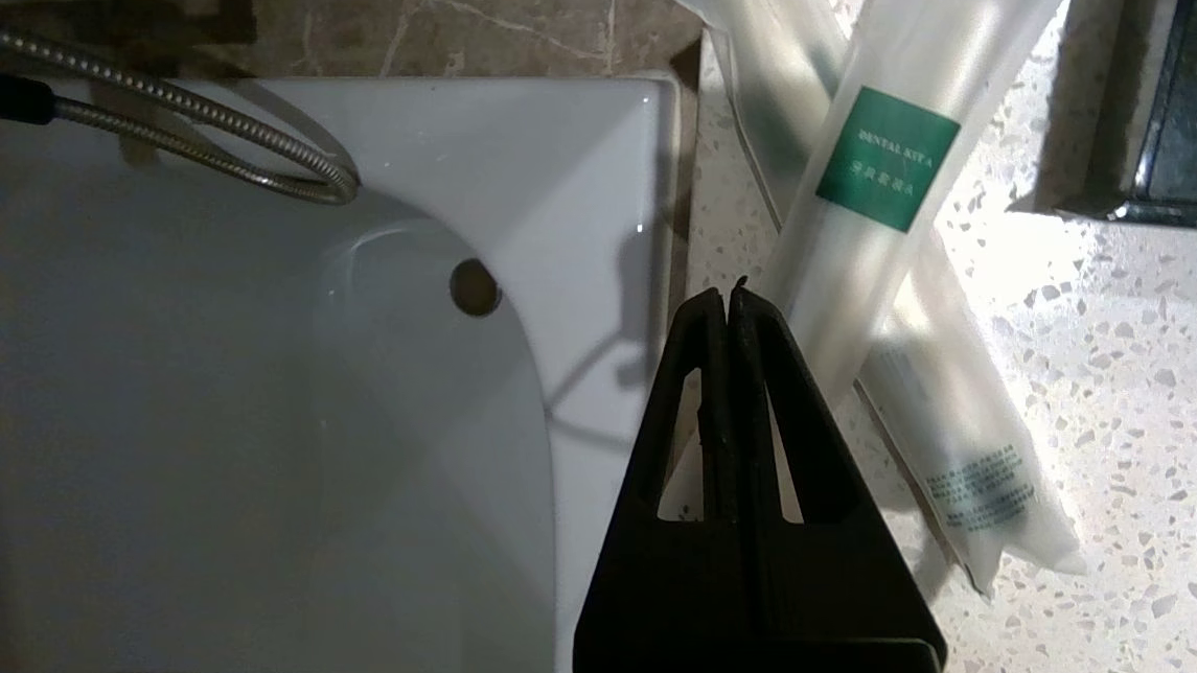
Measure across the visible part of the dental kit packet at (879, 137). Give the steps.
True size ≈ 3.7 cm
Opposite edges: (829, 110), (955, 180)
Apparent size = √((955 − 829)² + (180 − 110)²) = 144 px
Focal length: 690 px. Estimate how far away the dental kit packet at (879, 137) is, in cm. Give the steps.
Distance from the camera = focal length × true size / apparent size = 690 × 3.7 / 144 = 17.7 cm
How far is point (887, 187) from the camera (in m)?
0.171
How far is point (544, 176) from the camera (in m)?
0.482
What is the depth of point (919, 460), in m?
0.189
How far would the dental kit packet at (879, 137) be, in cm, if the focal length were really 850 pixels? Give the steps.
Distance from the camera = focal length × true size / apparent size = 850 × 3.7 / 144 = 21.8 cm
